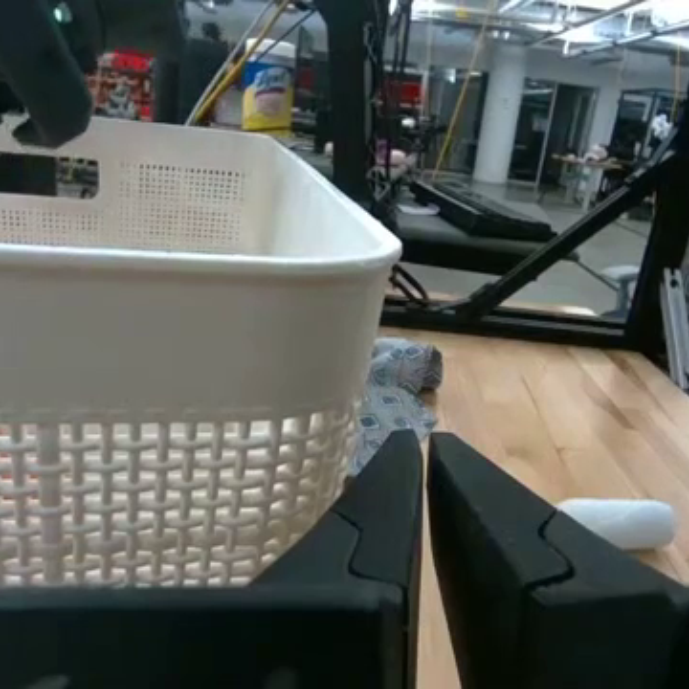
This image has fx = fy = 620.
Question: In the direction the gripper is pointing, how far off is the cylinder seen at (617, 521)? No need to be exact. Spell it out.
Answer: Twenty-four centimetres

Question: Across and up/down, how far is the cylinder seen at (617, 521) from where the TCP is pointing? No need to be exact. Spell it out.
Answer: Fifteen centimetres to the right, then nineteen centimetres down

